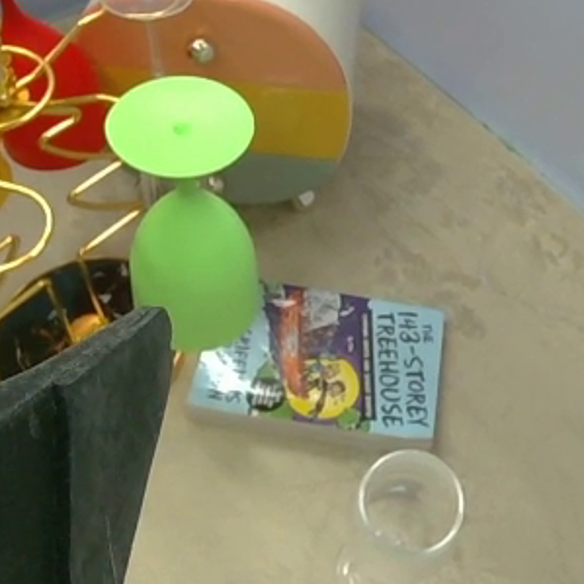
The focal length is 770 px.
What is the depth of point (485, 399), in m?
0.66
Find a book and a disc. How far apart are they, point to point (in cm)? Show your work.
Book: at (329, 364), depth ~ 64.2 cm
Disc: at (176, 127), depth ~ 40.1 cm
Difference across the image ~ 17.7 cm
Depth difference = 64.2 - 40.1 = 24.1 cm
Distance = sqrt(difference across the image**2 + depth difference**2) = sqrt(17.7**2 + 24.1**2) = 29.9 cm
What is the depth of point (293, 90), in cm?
61.6
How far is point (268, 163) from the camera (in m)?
0.68
